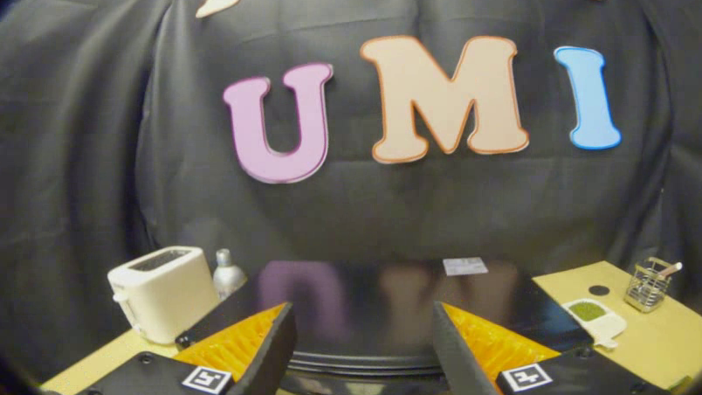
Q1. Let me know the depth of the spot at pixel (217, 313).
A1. I'd say 22.7 cm.

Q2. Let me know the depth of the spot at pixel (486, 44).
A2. I'd say 52.4 cm.

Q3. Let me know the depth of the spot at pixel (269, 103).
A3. I'd say 65.4 cm.

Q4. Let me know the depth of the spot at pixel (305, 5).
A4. I'd say 59.0 cm.

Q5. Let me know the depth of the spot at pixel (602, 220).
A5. I'd say 52.9 cm.

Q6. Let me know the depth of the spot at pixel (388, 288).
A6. I'd say 27.9 cm.

